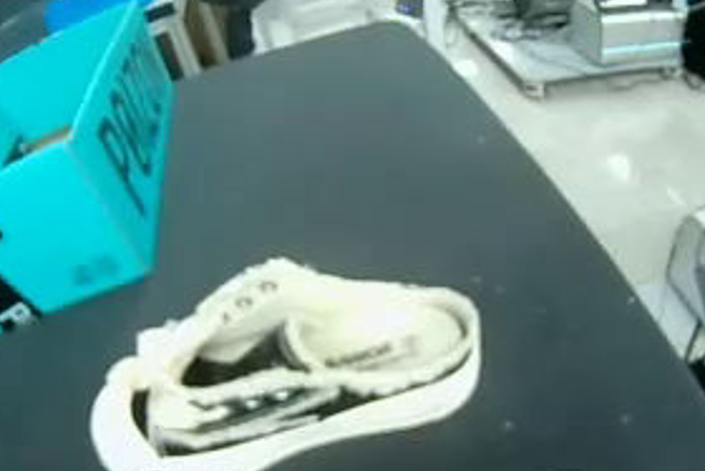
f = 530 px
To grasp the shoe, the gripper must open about 11.3cm.
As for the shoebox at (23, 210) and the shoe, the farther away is the shoebox.
